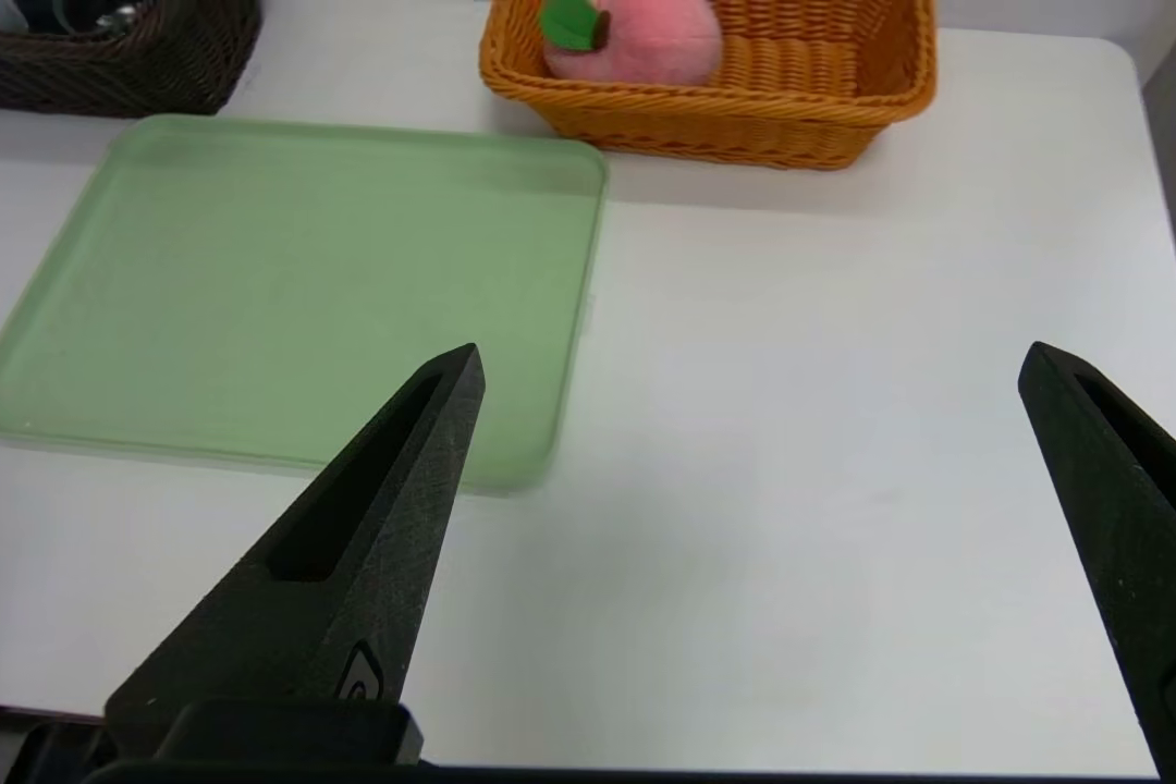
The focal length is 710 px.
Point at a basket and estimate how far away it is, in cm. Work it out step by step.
Location: (813, 108)
Endpoints: (487, 85), (935, 85)
Size in pixels = 935 - 487 = 448 px
True size ≈ 27.9 cm
Depth = focal length * true size / size in pixels = 710 * 27.9 / 448 = 44.2 cm
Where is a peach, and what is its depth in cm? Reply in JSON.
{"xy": [640, 38], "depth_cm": 42.5}
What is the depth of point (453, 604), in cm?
39.4
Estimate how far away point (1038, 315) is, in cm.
46.4
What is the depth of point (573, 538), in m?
0.41
